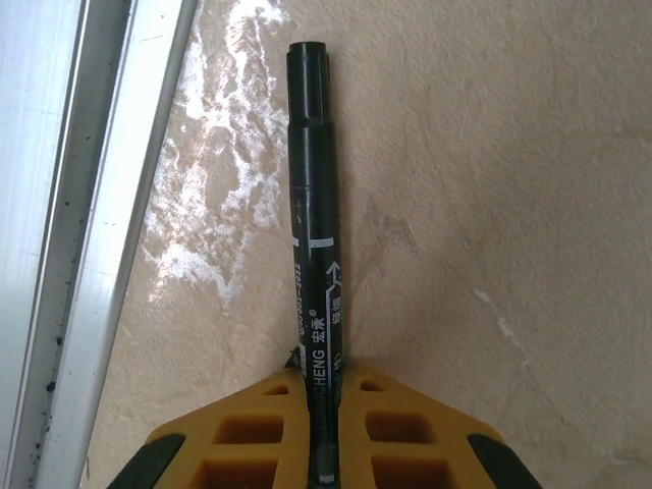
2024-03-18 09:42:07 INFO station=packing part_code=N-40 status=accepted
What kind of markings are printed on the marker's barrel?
It has white lettering in Chinese and Latin characters, along with white lines and an arrow.
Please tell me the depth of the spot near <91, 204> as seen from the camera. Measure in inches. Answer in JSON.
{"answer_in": 3.4}
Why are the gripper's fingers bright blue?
They're actually yellow-orange, not blue.
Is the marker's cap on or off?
The marker's cap is on.
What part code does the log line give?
The log line gives the part code N-40.
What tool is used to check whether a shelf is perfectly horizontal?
A spirit level
